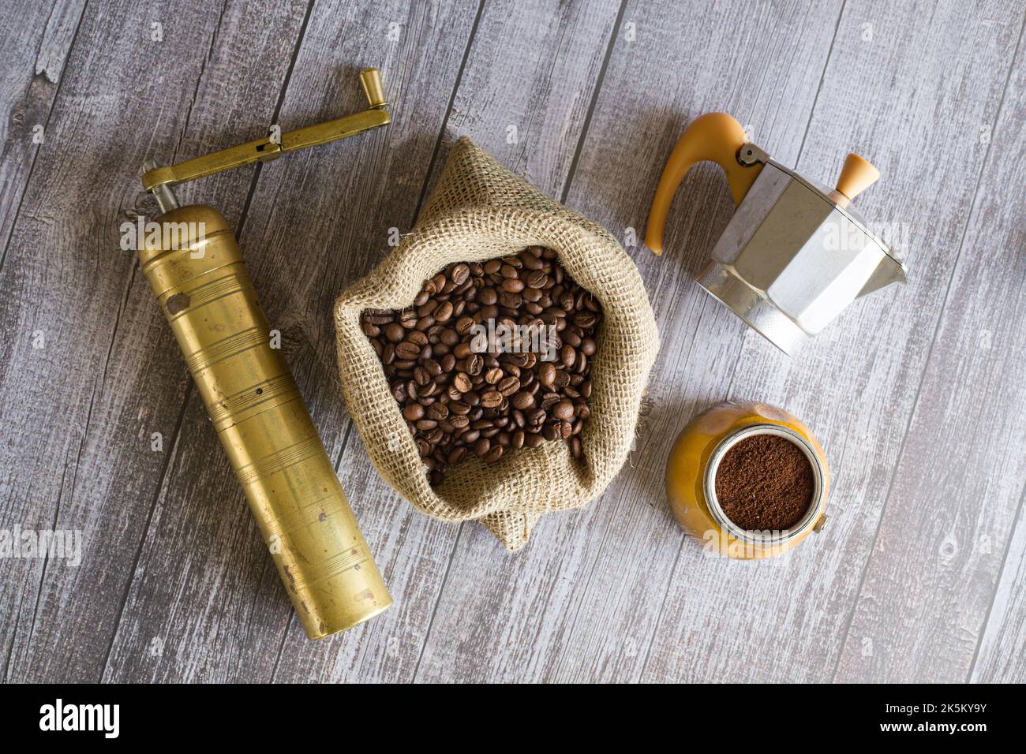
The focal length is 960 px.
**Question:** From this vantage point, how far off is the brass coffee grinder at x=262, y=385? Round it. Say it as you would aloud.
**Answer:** Forty-two centimetres.

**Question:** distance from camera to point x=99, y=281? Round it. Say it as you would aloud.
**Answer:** Forty-five centimetres.

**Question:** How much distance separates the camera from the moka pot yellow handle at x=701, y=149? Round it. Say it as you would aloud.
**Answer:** Forty-four centimetres.

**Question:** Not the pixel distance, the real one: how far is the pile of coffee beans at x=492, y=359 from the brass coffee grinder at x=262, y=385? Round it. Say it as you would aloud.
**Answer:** Ten centimetres.

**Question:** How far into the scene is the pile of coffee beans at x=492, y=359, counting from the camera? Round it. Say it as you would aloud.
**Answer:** Forty-two centimetres.

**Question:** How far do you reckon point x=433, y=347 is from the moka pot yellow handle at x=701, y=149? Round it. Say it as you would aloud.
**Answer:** Fifteen centimetres.

